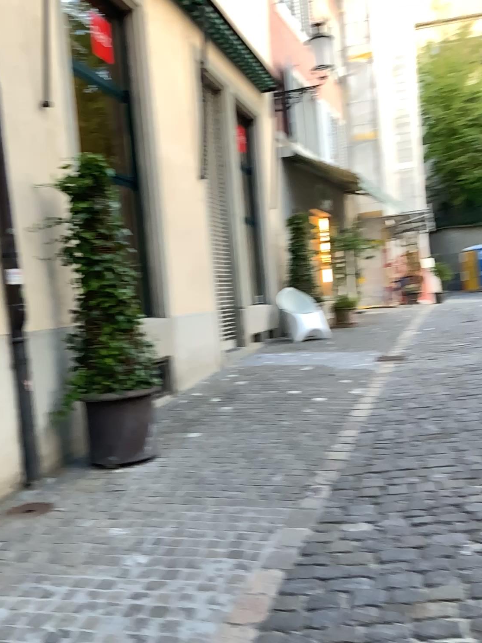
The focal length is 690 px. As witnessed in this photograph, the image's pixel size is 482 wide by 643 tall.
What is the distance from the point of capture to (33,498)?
4168 mm

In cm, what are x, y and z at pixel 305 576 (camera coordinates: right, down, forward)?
(28, 109, 294)

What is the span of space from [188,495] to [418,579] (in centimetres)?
166

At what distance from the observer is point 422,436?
477 centimetres

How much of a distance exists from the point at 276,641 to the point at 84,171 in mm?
3446

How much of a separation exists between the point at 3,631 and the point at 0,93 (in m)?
3.12

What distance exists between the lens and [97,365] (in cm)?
481

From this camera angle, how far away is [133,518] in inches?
149

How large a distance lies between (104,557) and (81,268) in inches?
86.4

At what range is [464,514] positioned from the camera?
11.0 feet

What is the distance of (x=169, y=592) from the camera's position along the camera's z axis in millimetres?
2892

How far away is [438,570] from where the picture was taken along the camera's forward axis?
111 inches

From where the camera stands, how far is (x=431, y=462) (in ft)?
13.8

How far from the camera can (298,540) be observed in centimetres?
331

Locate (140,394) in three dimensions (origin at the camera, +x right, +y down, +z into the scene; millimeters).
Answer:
(-695, 505, 4750)

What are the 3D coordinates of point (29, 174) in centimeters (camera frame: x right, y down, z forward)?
(-143, -100, 470)
